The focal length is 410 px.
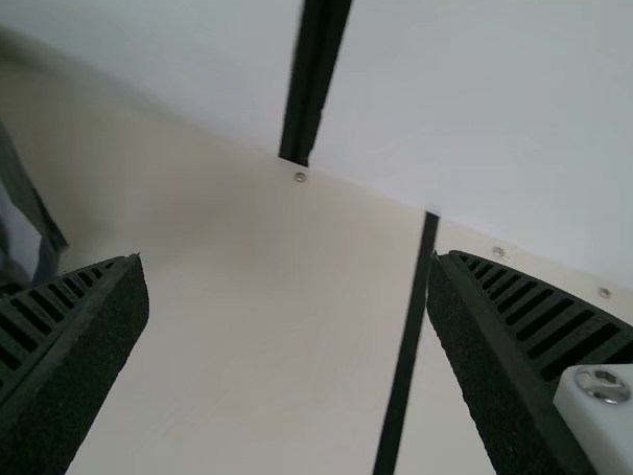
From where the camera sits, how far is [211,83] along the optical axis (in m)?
0.446

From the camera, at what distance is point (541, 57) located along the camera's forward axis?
32.1cm

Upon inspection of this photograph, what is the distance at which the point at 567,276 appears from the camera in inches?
19.68

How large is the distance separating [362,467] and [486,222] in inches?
11.99

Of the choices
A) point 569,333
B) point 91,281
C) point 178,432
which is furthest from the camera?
point 178,432

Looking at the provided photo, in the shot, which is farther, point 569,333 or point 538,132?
point 538,132

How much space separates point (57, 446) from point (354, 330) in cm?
35.7

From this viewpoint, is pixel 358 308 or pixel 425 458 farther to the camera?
pixel 358 308

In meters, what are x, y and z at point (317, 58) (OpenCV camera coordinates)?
(0.000, -0.167, 0.381)

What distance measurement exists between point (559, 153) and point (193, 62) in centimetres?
37.8

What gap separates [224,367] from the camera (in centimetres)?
37.2

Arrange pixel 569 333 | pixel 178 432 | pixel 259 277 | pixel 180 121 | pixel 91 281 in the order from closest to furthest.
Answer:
1. pixel 569 333
2. pixel 91 281
3. pixel 178 432
4. pixel 259 277
5. pixel 180 121

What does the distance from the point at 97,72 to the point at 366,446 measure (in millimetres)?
504

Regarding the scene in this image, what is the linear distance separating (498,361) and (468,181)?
16.09 inches

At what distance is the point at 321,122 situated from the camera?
1.465 feet

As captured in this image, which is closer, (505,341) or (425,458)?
(505,341)

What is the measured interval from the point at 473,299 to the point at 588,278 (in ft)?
1.690

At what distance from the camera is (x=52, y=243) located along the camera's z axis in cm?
32.4

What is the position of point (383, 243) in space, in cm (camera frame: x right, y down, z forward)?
(7.7, 0.7, 47.2)

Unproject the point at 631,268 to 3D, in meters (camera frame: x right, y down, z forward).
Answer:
(0.372, 0.036, 0.479)

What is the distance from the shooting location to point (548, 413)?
2.44 inches

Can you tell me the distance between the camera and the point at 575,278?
1.645 ft

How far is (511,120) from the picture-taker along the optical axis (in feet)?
1.232
